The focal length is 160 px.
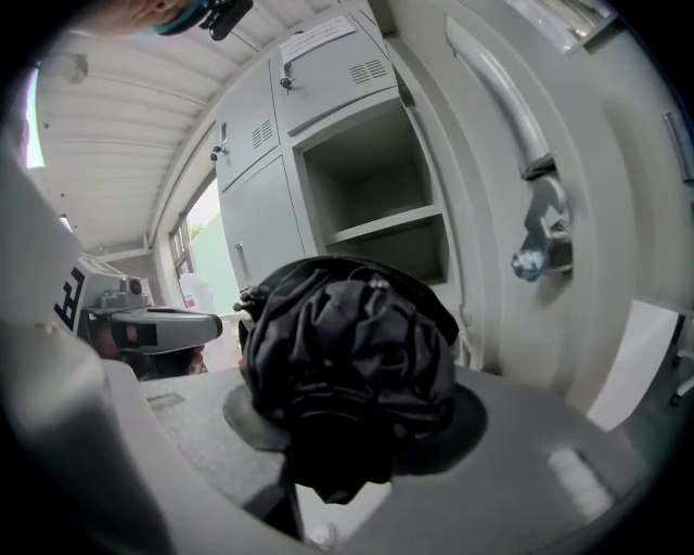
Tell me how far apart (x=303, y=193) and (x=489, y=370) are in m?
0.415

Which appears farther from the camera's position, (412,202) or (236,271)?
(412,202)

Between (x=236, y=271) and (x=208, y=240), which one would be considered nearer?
(x=236, y=271)

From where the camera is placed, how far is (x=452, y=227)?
0.239 meters

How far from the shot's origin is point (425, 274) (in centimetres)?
65.3

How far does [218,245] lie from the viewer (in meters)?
1.669

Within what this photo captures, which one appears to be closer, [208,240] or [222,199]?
[222,199]

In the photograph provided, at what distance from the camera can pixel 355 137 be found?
0.322 m

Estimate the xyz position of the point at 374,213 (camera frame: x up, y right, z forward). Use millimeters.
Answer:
(264, 113, 681)

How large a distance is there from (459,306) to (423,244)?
1.426 feet

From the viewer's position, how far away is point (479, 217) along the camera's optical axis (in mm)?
116

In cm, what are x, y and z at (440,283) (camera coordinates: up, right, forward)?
(-3.1, 29.5, 48.4)

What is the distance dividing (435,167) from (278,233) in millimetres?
349

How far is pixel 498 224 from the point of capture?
0.317 feet

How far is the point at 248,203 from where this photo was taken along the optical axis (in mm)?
380

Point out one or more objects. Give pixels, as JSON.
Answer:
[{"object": "bunched umbrella", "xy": [347, 362]}]

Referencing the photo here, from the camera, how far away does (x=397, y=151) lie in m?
0.449

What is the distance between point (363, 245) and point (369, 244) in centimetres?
2.6
